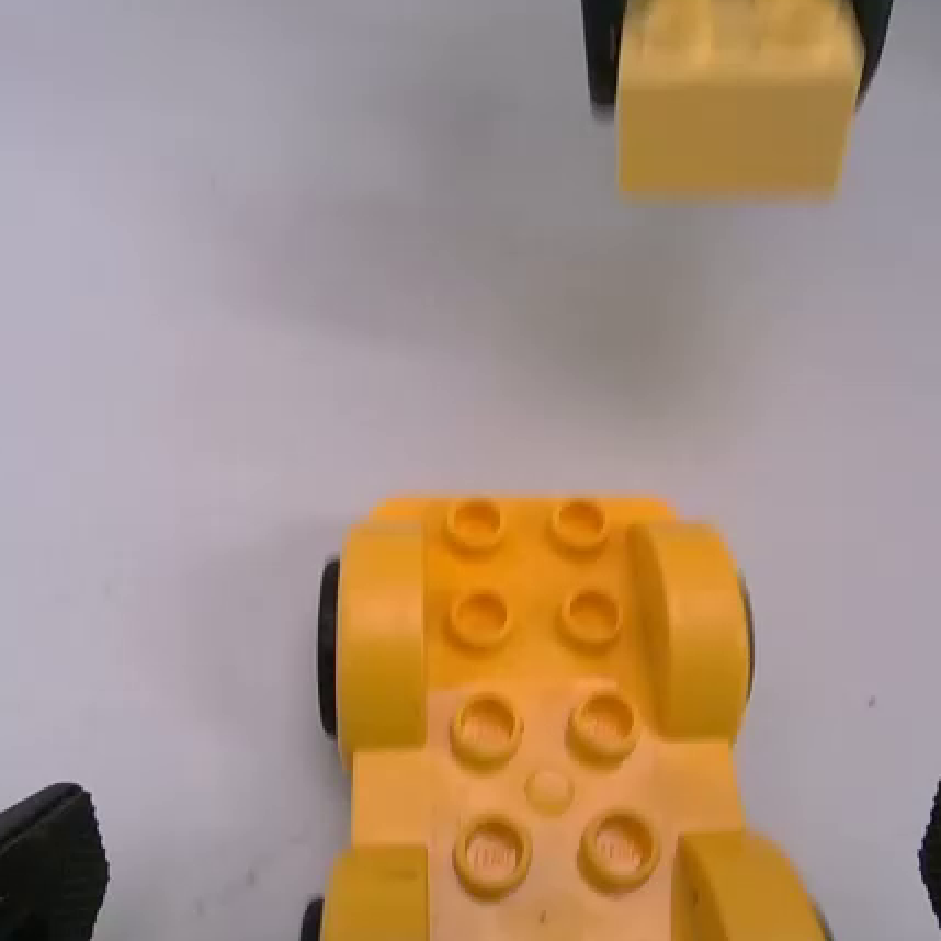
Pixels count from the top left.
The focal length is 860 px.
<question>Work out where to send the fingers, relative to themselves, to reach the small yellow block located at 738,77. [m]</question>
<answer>0.031 m to the right / 0.075 m up / 0.062 m forward.</answer>
